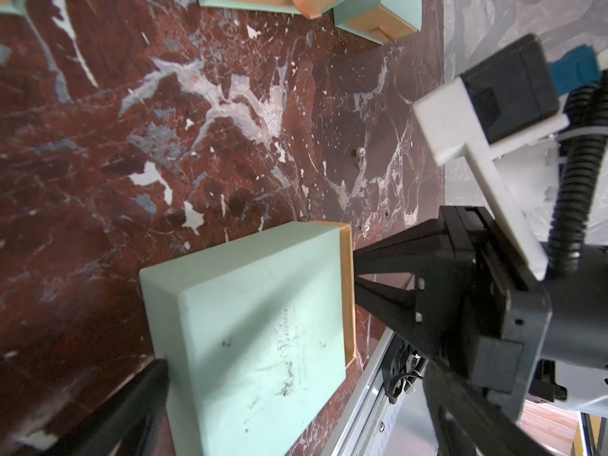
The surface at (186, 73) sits 4.2 inches from the camera.
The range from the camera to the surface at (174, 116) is 4.1 inches.
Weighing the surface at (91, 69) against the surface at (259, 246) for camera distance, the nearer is the surface at (91, 69).
